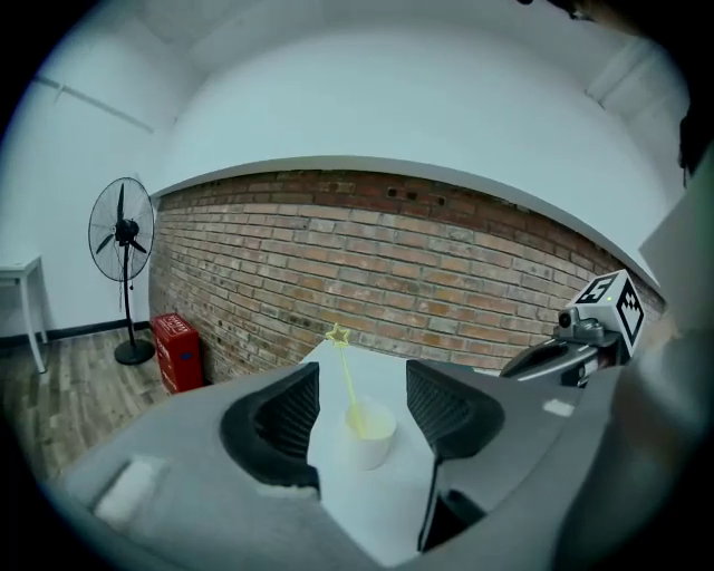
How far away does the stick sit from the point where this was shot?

0.455 m.

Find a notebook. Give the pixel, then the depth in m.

I don't see the notebook anywhere in the frame.

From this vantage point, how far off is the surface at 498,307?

0.540 m.

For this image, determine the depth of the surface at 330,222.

0.653 m.

